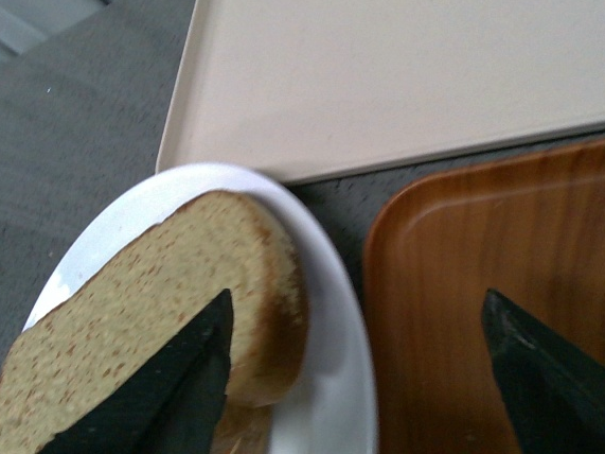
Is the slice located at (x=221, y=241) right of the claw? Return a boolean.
False
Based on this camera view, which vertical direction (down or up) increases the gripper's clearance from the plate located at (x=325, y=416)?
Up.
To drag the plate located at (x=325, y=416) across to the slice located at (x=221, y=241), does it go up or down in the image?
Up.
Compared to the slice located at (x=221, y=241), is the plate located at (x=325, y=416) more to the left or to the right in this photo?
Right.
